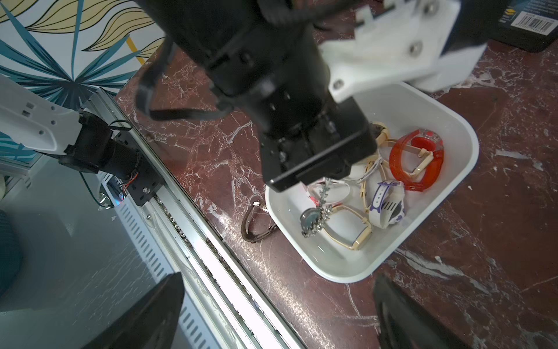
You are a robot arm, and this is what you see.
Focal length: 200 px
[request] does point (394, 46) exceed 6 centimeters in distance from the camera
True or false?
[reply] True.
[request] Guess how far point (109, 285) is from the lens. Give it in cm.
[reply] About 37.0 centimeters.
[request] Is the gap between the camera and point (460, 218) smaller than 10 centimeters? True or false?
[reply] False.
[request] Estimate how far from the lens point (198, 98) is. Give it in cm.
[reply] About 45.3 centimeters.
[request] which is deeper point (137, 191) or point (498, 91)
[reply] Point (137, 191).
[request] How far away does point (375, 261) sit from the point where this was shot (cm)?
[reply] About 21.6 centimeters.
